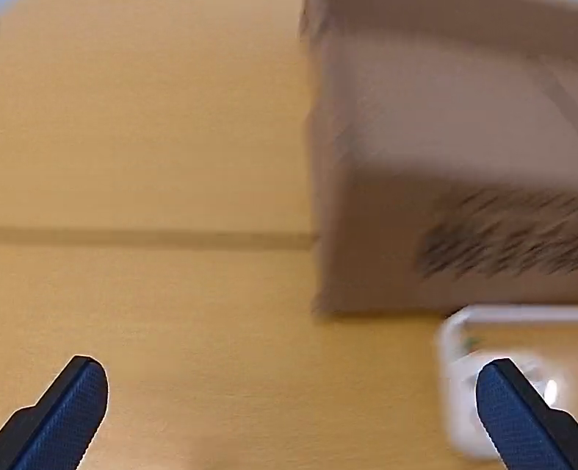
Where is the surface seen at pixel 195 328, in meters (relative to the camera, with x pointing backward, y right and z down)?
(-0.179, -0.038, 0.038)

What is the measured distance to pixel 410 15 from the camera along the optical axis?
0.424 metres

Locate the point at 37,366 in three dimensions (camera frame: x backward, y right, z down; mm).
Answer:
(-160, -104, 54)

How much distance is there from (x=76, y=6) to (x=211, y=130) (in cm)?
34.2

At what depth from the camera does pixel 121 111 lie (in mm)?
285

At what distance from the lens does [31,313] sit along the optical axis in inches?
6.94

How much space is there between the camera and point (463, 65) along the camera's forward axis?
0.377m

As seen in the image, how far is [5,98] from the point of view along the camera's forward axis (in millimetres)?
298

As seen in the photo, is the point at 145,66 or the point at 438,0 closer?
the point at 145,66

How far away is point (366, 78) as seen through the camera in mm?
336

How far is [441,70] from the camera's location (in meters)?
0.364

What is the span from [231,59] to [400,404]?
29.3 centimetres

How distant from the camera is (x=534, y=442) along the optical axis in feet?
0.248

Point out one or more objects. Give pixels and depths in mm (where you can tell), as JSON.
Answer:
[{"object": "white phone case", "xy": [571, 384], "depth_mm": 165}, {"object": "shallow open cardboard box", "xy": [482, 192]}]

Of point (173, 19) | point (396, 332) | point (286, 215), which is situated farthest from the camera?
point (173, 19)

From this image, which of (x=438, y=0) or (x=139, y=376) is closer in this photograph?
(x=139, y=376)

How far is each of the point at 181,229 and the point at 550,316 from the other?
186 mm

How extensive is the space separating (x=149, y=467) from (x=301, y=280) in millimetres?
102
